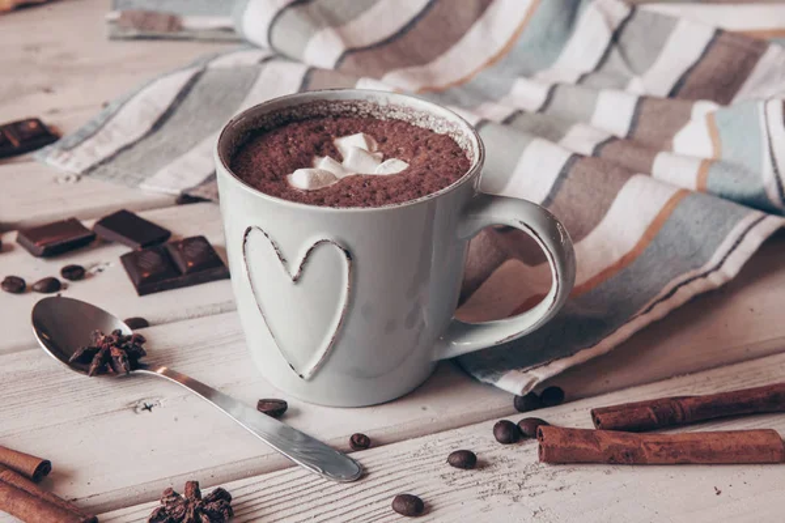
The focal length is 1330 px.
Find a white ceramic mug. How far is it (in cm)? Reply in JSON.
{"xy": [368, 269], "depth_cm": 43.4}
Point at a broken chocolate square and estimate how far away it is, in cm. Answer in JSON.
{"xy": [174, 266], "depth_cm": 53.1}
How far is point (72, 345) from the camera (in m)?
0.49
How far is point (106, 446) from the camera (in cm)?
44.9
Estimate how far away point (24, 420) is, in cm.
45.8
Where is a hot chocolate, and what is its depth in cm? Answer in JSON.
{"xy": [348, 160], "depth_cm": 46.4}
